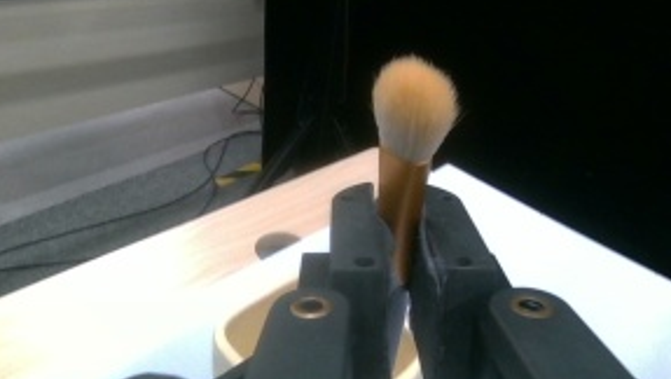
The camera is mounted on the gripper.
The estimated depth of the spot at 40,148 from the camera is 63 in.
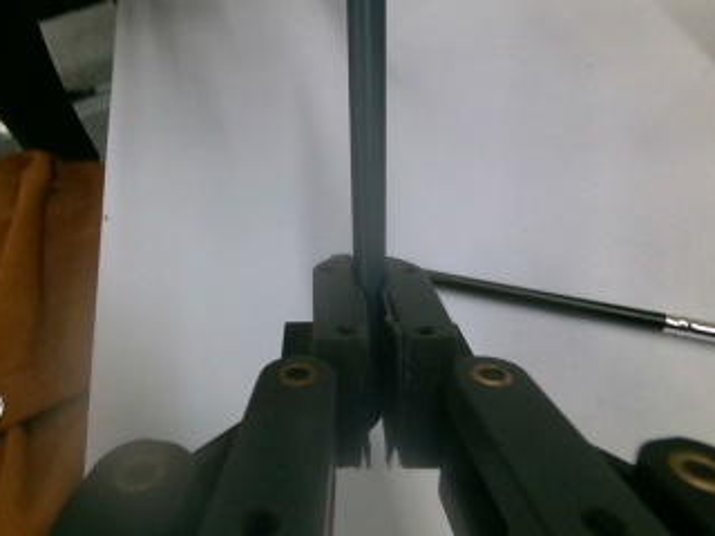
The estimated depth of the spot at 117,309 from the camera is 8 in.
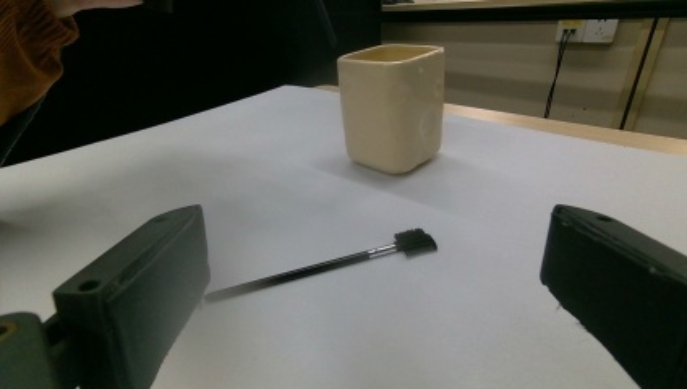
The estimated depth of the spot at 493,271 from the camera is 9 in.
